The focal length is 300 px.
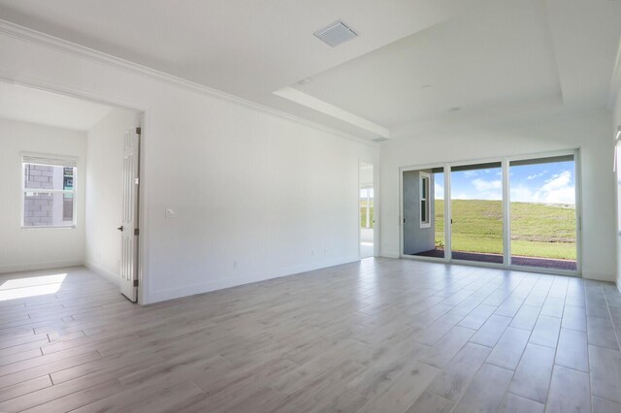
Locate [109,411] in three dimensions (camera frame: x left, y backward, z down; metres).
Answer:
(1.19, -1.80, 1.22)

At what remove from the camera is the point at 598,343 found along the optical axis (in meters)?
2.75

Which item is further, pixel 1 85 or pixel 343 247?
pixel 343 247

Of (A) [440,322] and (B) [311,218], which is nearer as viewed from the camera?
(A) [440,322]

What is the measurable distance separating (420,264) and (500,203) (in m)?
2.09

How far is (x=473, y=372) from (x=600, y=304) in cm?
300

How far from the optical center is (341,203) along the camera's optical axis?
6.88m

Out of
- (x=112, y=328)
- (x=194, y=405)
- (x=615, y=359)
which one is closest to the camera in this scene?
(x=194, y=405)

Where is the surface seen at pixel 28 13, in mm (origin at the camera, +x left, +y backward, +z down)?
(2598, -2797, -1784)

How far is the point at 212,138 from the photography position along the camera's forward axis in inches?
181

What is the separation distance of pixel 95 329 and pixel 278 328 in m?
1.89

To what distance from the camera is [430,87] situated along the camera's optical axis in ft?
16.3

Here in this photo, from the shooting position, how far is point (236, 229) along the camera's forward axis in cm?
489

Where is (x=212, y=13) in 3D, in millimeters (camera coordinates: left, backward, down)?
(922, -2842, -1813)

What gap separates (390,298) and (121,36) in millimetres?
4459

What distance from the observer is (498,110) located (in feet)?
19.7

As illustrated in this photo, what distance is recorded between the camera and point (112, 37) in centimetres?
321

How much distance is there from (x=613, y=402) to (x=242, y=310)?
3.24 m

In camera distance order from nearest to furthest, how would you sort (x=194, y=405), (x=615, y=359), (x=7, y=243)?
(x=194, y=405) < (x=615, y=359) < (x=7, y=243)

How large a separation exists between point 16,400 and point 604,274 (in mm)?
7682

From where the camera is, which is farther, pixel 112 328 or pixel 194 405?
pixel 112 328

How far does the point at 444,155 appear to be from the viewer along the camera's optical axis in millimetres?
7059

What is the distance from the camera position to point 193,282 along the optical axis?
435 cm
